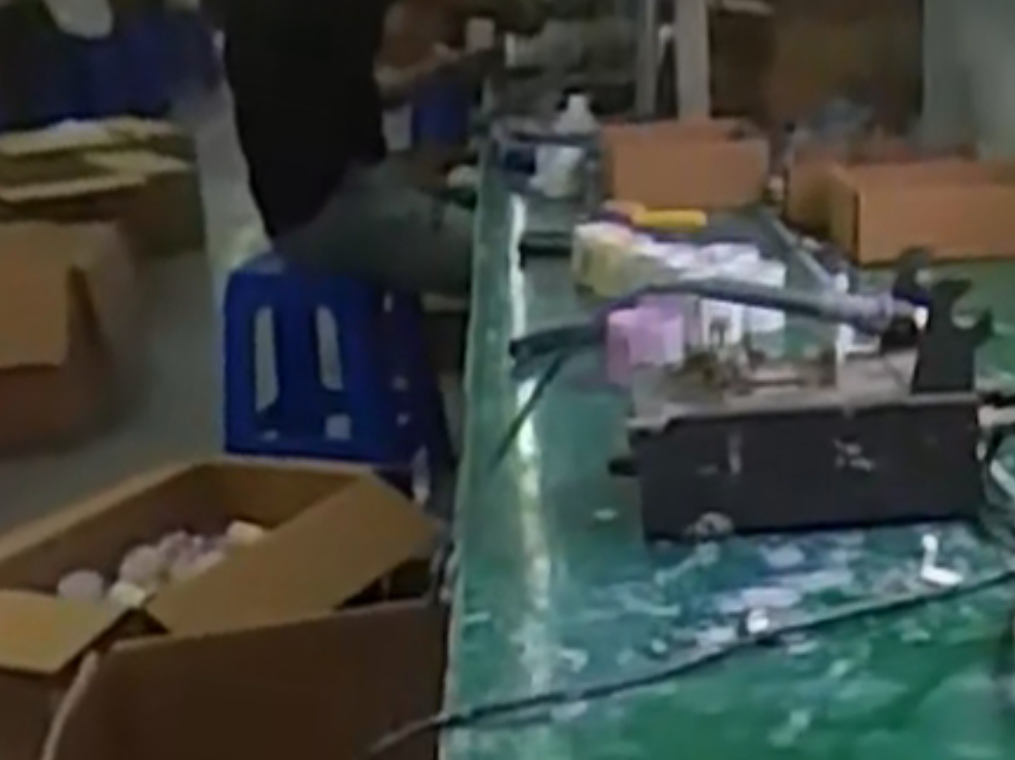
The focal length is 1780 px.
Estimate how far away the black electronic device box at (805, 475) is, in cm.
93.3
